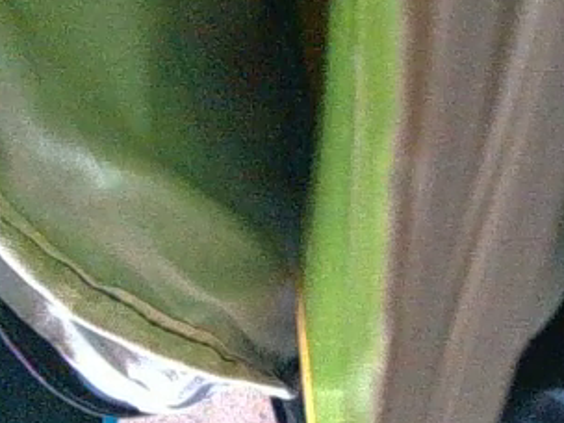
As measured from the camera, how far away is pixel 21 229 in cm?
14.9

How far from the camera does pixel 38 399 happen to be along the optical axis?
779 mm

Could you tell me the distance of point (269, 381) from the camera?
19.7 centimetres

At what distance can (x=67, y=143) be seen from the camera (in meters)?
0.146

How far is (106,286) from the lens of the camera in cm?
16.5

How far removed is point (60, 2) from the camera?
14.5 cm
